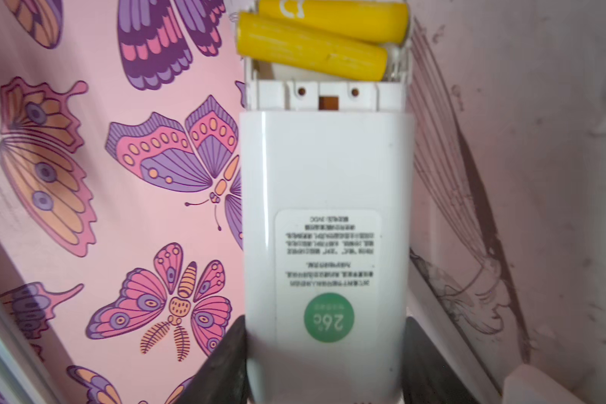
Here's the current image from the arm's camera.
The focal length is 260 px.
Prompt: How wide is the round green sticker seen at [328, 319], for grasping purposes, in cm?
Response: About 1.5 cm

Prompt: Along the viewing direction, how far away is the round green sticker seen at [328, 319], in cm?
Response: About 8.0 cm

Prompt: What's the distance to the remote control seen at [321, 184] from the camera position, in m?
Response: About 0.076 m

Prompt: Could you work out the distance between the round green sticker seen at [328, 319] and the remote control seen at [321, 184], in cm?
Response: About 3.9 cm

